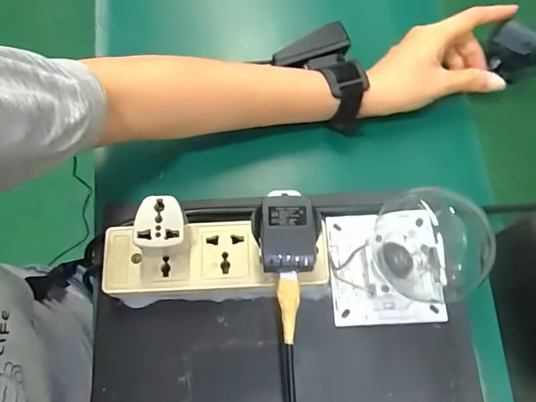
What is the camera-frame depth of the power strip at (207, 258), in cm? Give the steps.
Edges: (103, 261), (327, 252)
Physical size across the view ≈ 17.5 cm
Size in the image = √((327 − 103)² + (261 − 252)²) = 224 px
Focal length ≈ 450 px
Depth = focal length × physical size ÷ size in the image = 450 × 17.5 ÷ 224 = 35.2 cm
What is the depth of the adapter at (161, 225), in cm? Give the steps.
Edges: (158, 195), (158, 248)
Physical size across the view ≈ 3.9 cm
Size in the image = 248 − 195 = 53 px
Depth = focal length × physical size ÷ size in the image = 450 × 3.9 ÷ 53 = 33.1 cm
